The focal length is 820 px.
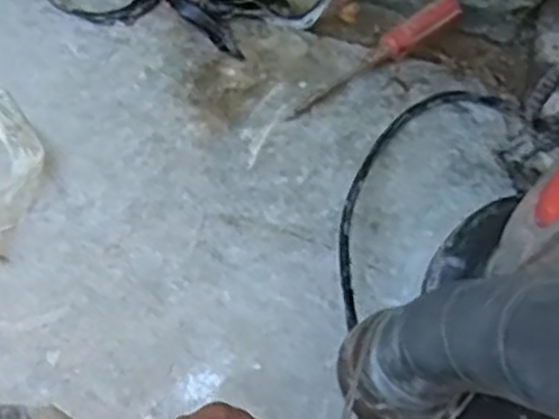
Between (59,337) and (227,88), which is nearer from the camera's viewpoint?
(59,337)

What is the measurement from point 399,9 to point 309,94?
0.11m

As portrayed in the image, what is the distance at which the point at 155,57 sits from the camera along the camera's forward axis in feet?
1.97

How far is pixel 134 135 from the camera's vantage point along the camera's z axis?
577mm

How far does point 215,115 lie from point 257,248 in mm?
105

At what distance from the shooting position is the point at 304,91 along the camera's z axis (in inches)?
23.61

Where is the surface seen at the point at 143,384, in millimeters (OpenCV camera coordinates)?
(-86, 111, 517)

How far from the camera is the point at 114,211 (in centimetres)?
55.7

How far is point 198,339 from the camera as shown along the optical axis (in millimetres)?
530

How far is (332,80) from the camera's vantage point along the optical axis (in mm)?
602

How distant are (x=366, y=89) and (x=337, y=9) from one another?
8.2 centimetres

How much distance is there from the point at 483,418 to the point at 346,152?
0.21m

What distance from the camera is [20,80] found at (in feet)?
1.94

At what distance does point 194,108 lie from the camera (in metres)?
0.59

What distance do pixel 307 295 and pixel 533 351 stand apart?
0.28m

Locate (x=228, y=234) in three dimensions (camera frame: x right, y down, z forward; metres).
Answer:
(-0.034, 0.017, 0.557)

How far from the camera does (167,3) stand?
24.02 inches

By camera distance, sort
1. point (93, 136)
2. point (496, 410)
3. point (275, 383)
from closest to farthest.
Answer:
1. point (496, 410)
2. point (275, 383)
3. point (93, 136)

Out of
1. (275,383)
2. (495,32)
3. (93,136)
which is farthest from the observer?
(495,32)

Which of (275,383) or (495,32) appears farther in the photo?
(495,32)

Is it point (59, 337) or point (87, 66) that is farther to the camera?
point (87, 66)

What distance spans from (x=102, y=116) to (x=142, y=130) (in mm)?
31

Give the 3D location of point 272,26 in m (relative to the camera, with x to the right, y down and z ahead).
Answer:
(-0.005, -0.137, 0.616)
